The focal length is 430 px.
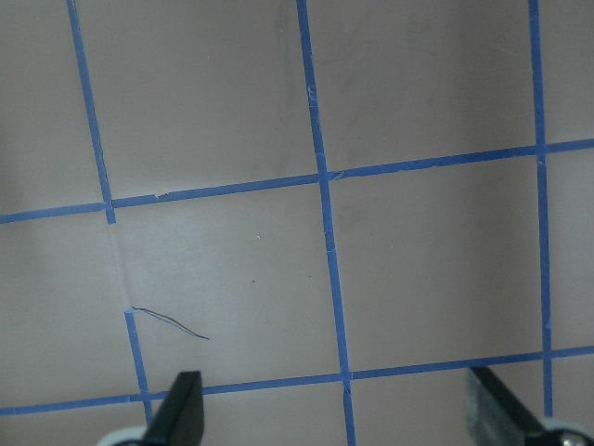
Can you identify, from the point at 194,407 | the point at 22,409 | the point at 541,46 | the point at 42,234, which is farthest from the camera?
the point at 22,409

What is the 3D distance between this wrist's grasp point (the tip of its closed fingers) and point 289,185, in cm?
33.8

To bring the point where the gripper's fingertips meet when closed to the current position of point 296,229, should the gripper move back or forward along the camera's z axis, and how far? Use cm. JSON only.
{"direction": "forward", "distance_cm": 33.0}

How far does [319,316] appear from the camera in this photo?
50.7cm

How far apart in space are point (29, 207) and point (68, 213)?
4.6 centimetres

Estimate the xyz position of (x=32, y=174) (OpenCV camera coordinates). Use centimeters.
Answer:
(-30.3, -5.5, 48.9)

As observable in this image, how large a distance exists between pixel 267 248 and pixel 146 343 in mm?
189

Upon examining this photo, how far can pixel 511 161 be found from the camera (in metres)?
0.471

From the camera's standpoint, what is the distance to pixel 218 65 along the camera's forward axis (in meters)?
0.462

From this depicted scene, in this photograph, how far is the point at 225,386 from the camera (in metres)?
0.526

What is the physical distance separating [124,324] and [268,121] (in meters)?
0.294

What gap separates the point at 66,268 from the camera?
506mm

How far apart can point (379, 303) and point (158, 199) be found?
280 mm

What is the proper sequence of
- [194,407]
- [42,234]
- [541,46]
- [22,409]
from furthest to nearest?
[22,409] → [42,234] → [541,46] → [194,407]

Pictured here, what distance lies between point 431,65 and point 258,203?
0.776 feet

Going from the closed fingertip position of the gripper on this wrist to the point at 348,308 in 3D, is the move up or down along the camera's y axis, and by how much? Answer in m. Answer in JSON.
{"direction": "down", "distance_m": 0.042}

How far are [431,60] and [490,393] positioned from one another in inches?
15.99

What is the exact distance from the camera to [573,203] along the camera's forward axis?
0.477 metres

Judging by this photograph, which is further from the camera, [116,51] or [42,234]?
[42,234]

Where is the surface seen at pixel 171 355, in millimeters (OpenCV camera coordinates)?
(-154, 159, 521)

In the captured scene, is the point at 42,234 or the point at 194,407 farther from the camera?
the point at 42,234

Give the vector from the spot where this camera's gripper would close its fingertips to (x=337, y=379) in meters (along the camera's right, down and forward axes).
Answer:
(0.034, 0.131, 0.360)

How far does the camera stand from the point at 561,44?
0.449 m

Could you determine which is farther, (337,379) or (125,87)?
(337,379)

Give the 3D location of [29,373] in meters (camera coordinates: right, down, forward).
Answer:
(-0.333, 0.185, 0.530)

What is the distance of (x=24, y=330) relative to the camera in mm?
521

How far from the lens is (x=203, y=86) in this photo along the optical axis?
0.467m
